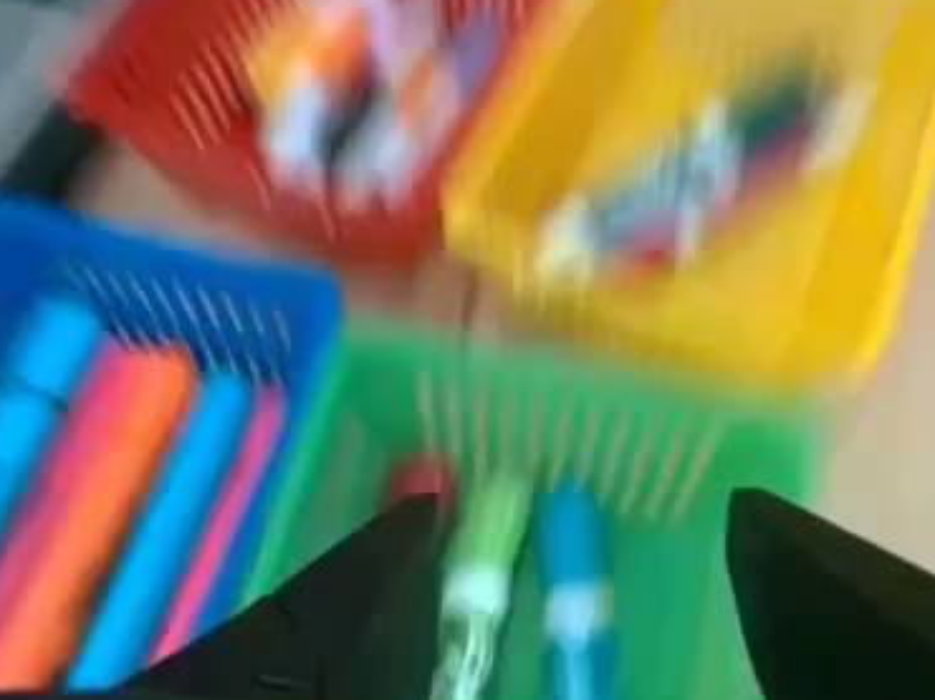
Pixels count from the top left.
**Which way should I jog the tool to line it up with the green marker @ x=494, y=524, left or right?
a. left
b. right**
a.

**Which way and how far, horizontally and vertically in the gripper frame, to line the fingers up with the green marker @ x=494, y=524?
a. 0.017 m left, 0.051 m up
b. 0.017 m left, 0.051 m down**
b.

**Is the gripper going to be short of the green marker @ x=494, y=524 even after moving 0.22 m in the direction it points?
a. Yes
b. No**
b.

